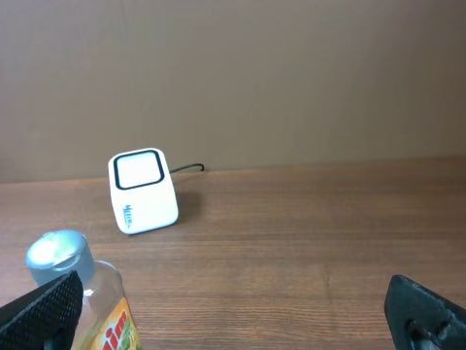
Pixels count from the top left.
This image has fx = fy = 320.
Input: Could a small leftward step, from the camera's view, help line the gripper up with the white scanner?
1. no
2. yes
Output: 2
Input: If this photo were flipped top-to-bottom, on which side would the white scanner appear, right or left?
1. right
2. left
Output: 2
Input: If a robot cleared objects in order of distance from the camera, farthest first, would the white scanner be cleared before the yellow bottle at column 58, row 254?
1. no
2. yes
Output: 2
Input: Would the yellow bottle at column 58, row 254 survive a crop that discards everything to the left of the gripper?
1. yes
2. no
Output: 2
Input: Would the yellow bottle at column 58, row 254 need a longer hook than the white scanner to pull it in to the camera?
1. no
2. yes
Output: 1
